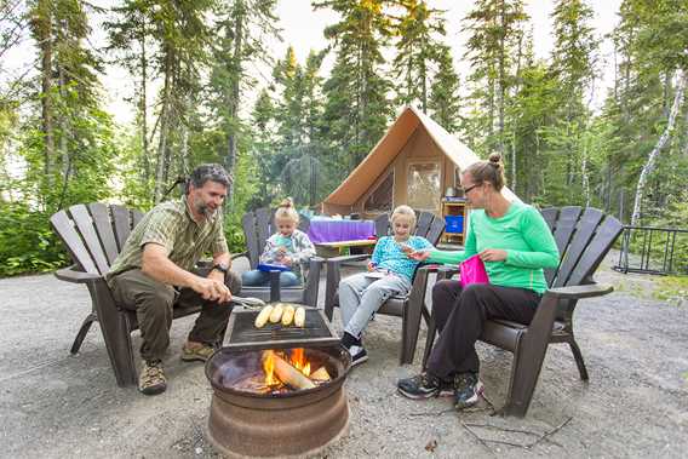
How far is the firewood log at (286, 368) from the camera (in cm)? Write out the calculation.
Endpoints: (266, 352), (312, 388)
Real span ≈ 27.6 cm
Span in the image = sqrt((312 - 266)^2 + (388 - 352)^2) = 58 px
Focal length ≈ 360 px
Depth = focal length * real span / span in the image = 360 * 27.6 / 58 = 171.3 cm
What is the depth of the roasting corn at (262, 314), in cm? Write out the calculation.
Endpoints: (267, 304), (258, 328)
Real span ≈ 12.7 cm
Span in the image = sqrt((267 - 258)^2 + (328 - 304)^2) = 26 px
Depth = focal length * real span / span in the image = 360 * 12.7 / 26 = 175.8 cm
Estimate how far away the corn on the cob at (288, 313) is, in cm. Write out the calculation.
Endpoints: (289, 304), (286, 326)
Real span ≈ 10.8 cm
Span in the image = sqrt((289 - 286)^2 + (326 - 304)^2) = 22 px
Depth = focal length * real span / span in the image = 360 * 10.8 / 22 = 176.7 cm
